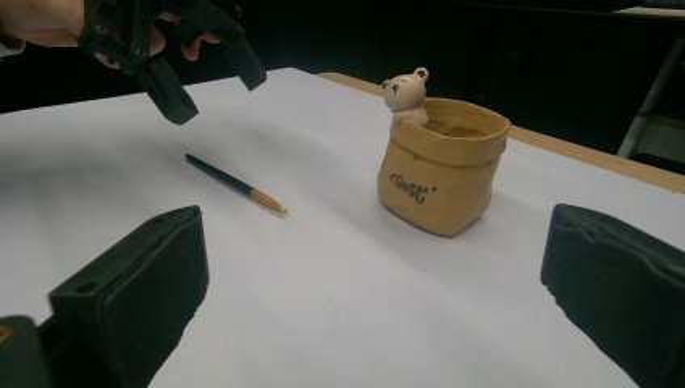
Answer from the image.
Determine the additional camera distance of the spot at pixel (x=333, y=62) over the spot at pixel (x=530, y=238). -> approx. 130.0 cm
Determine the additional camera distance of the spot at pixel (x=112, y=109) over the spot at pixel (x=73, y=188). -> approx. 16.7 cm
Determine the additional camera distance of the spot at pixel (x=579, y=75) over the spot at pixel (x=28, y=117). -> approx. 108.2 cm
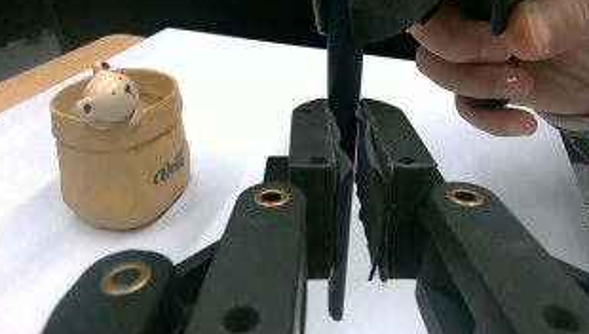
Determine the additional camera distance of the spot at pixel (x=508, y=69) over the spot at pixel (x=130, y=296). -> approx. 11.8 cm
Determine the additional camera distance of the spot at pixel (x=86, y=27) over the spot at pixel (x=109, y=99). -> approx. 113.8 cm
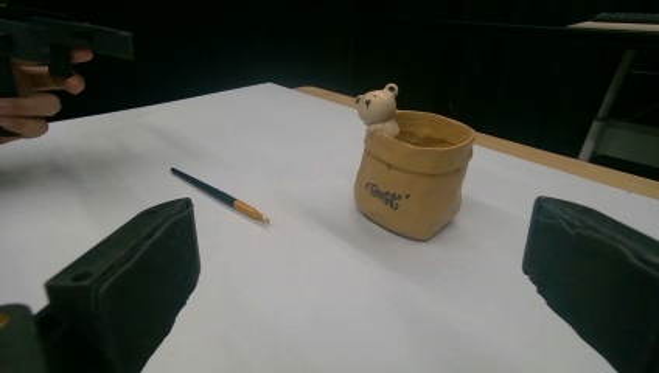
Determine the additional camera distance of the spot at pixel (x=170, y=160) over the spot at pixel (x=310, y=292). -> approx. 16.3 cm
